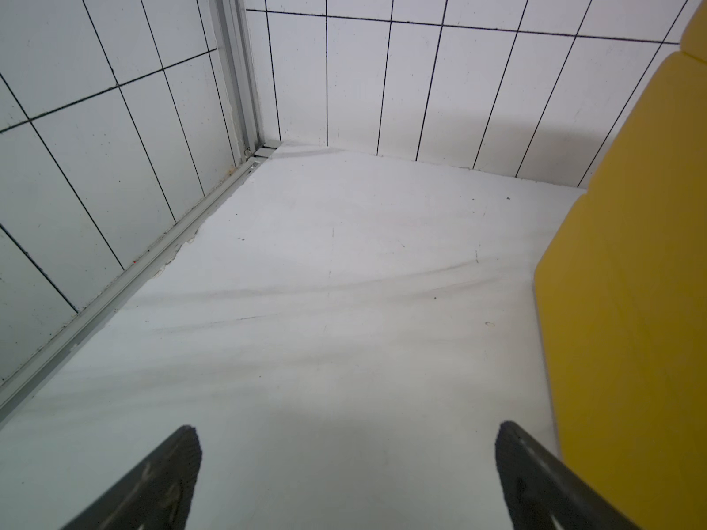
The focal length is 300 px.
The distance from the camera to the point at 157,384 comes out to 17.3 centimetres.
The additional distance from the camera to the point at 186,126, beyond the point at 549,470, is 27.3 centimetres.
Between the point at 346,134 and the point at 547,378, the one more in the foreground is the point at 547,378.
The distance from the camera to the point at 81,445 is 14.9 centimetres.
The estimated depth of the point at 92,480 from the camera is 13.9 centimetres.
